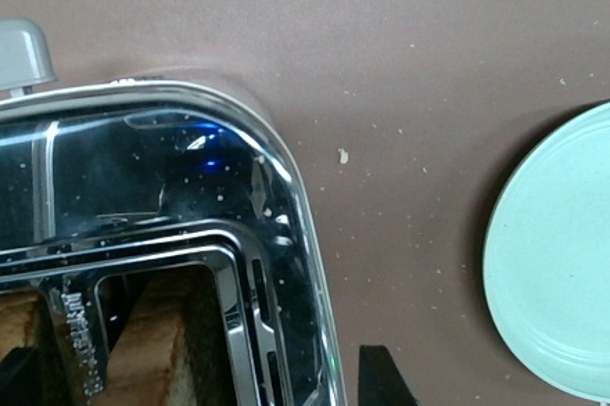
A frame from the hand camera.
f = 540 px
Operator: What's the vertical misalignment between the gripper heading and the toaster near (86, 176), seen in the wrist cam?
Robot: Up by 56 mm.
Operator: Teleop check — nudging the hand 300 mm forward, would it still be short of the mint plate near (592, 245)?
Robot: Nope.
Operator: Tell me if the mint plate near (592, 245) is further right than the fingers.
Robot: Yep.
